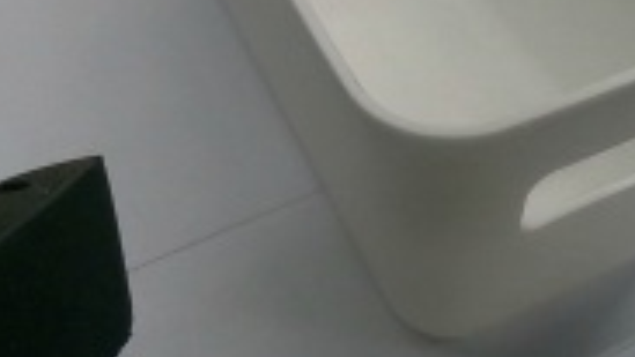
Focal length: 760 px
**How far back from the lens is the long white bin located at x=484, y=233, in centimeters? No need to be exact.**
16 centimeters

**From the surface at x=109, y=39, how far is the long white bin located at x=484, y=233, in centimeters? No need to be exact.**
20 centimeters

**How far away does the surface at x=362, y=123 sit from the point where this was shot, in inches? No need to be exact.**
5 inches

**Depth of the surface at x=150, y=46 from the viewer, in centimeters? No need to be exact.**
30 centimeters

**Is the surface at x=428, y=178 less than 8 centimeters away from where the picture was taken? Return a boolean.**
false

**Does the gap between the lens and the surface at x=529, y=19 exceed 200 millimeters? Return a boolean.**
true

